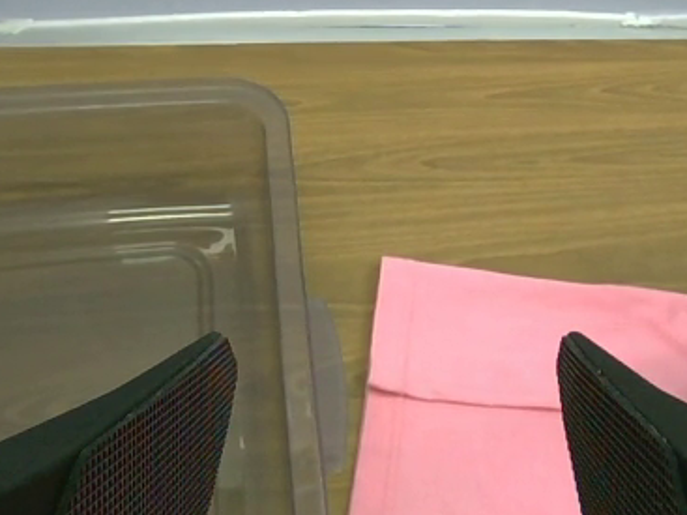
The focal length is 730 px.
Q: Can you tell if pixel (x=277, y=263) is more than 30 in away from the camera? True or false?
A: False
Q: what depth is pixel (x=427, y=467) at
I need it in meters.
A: 0.414 m
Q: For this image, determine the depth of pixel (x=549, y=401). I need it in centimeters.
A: 43.5 cm
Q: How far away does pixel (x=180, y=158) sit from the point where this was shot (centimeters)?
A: 50.4 cm
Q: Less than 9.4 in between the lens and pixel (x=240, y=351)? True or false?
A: False
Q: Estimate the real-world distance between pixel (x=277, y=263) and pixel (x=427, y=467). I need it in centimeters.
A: 14.3 cm
